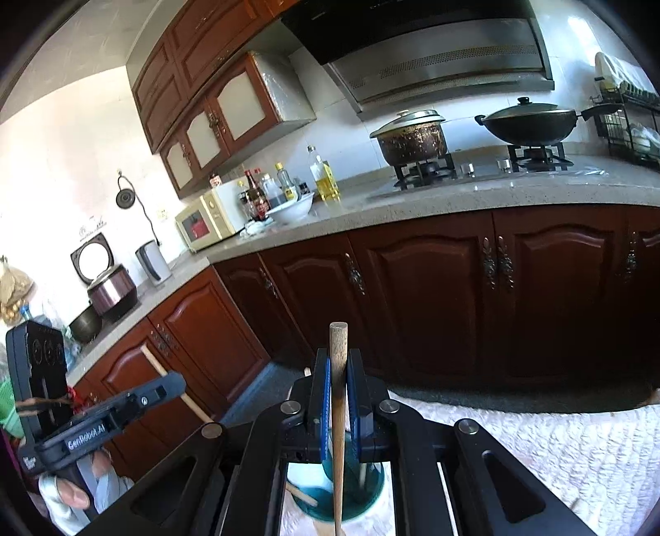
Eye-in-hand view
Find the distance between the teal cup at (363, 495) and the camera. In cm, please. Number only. 23.2
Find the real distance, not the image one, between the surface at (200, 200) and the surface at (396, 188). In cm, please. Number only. 105.3
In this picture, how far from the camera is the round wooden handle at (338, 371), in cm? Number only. 11.4
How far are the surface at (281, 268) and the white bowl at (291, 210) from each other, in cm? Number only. 22.2
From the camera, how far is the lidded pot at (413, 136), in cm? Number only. 59.8
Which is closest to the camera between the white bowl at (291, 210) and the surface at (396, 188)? surface at (396, 188)
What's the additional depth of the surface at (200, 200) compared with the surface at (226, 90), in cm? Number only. 34.8
